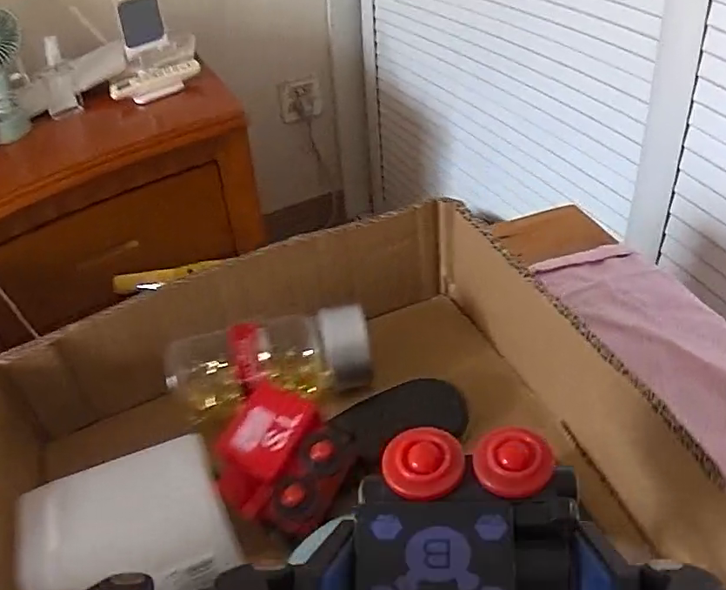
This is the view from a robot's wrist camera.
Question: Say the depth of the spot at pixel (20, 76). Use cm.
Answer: 85.2 cm

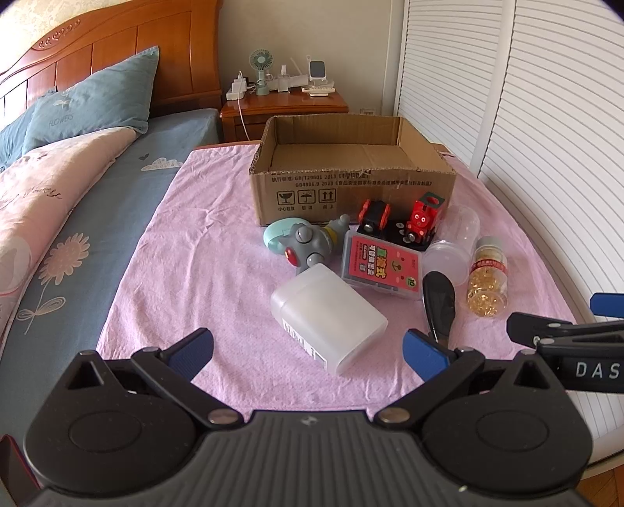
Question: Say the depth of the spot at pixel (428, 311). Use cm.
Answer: 25.6 cm

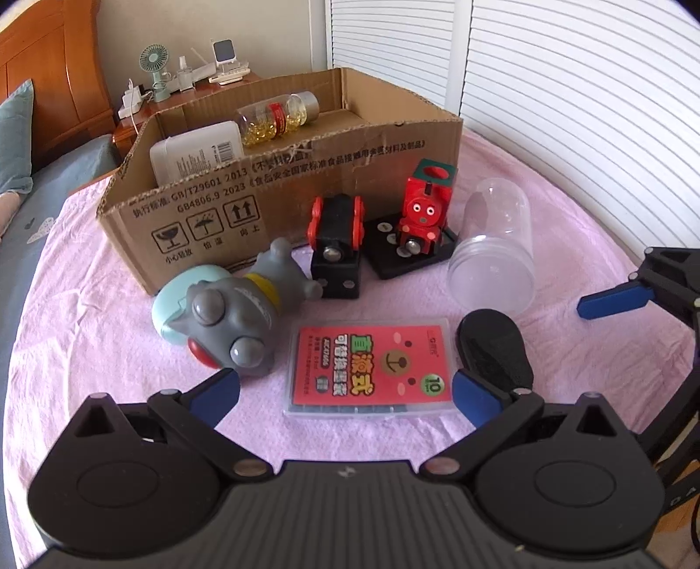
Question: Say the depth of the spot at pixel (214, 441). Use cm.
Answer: 6.8 cm

